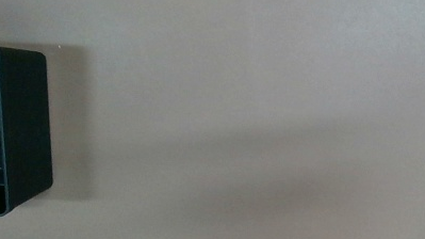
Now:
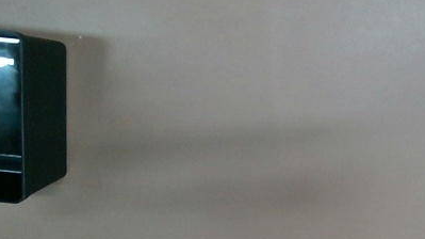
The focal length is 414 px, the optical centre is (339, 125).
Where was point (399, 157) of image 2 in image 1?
[385, 153]
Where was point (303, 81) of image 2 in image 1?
[284, 81]
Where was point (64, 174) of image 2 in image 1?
[50, 185]
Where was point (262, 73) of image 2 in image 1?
[243, 74]
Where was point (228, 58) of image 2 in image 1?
[209, 61]
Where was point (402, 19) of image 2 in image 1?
[381, 14]
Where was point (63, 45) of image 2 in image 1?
[42, 55]
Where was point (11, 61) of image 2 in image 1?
out of view
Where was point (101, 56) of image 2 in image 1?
[82, 64]
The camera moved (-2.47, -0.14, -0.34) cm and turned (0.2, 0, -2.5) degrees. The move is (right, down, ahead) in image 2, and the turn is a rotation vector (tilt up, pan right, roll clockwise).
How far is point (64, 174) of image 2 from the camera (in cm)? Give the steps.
Match in image 1: (50, 185)
Lens distortion: small
Corrected for the turn = (50, 185) rotated by (-0.2, 0, 2.5) degrees = (47, 174)
Disparity in x = 47 - 64 = -17 px
Pixels from centre = 47 - 339 = -292 px
Depth = (focal length * move right - pixels from centre * move ahead) / disparity = (414 * (-2.47) - (-292) * (-0.34)) / (-17) = (-1022.58 - 99.28) / (-17) = -1121.86 / (-17) = 66.0 cm
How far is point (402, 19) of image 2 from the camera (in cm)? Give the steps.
Match in image 1: (381, 14)
Lens distortion: small
Corrected for the turn = (381, 14) rotated by (-0.2, 0, 2.5) degrees = (386, 17)
Disparity in x = 386 - 402 = -16 px
Pixels from centre = 386 - 339 = 47 px
Depth = (focal length * move right - pixels from centre * move ahead) / disparity = (414 * (-2.47) - 47 * (-0.34)) / (-16) = (-1022.58 - (-15.98)) / (-16) = -1006.6 / (-16) = 62.9 cm
